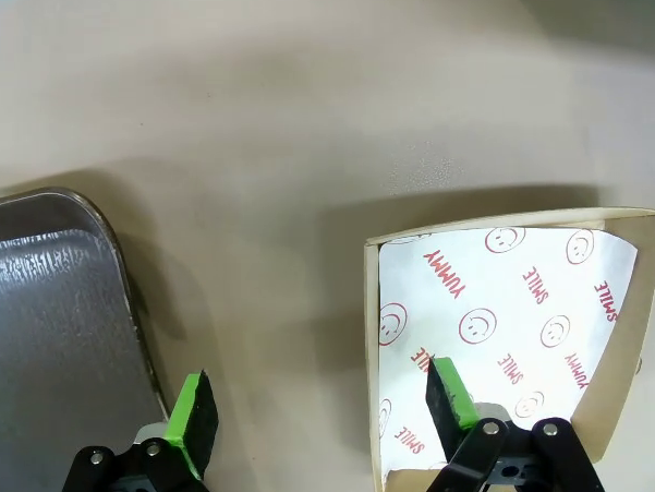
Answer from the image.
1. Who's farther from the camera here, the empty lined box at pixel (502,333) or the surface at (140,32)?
I think the empty lined box at pixel (502,333).
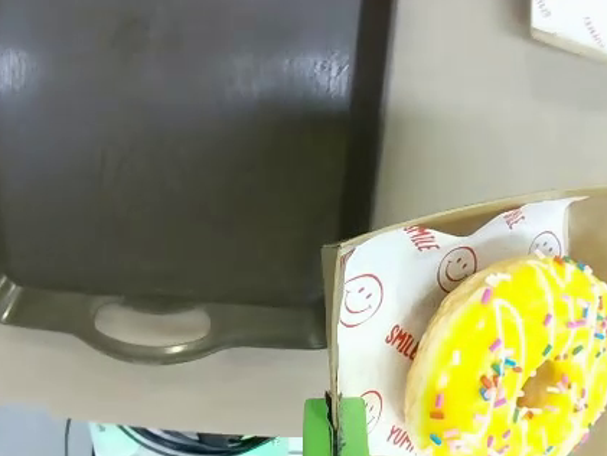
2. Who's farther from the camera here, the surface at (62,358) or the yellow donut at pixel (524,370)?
I think the surface at (62,358).
